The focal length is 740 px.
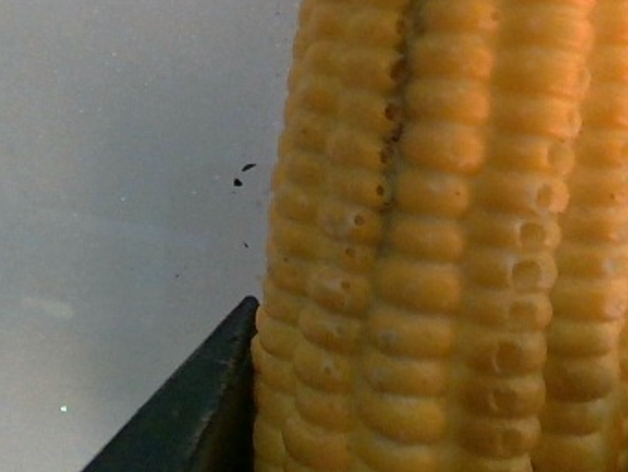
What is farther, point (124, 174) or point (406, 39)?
point (124, 174)

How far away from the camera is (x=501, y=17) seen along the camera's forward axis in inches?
2.47

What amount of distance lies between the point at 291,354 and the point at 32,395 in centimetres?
7.4

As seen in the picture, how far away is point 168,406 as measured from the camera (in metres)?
0.077

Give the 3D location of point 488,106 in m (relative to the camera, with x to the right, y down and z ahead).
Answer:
(0.016, -0.012, 0.064)

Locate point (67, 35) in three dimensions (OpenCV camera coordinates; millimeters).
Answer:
(-39, -32, 118)

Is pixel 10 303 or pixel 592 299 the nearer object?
pixel 592 299

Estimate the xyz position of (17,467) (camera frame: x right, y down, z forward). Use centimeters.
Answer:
(-5.1, 3.9, 13.4)

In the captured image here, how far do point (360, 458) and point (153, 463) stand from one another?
19 mm

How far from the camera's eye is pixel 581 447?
0.070 meters

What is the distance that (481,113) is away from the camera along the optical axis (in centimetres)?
6.4

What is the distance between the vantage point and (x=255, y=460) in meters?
0.082

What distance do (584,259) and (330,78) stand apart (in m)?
0.030

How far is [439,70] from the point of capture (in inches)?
2.52

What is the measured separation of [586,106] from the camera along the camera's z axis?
64 mm

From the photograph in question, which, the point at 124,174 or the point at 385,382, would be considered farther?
the point at 124,174

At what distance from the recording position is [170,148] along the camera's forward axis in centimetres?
12.1

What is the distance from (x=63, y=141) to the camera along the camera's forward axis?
0.401 feet

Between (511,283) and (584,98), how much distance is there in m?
0.018
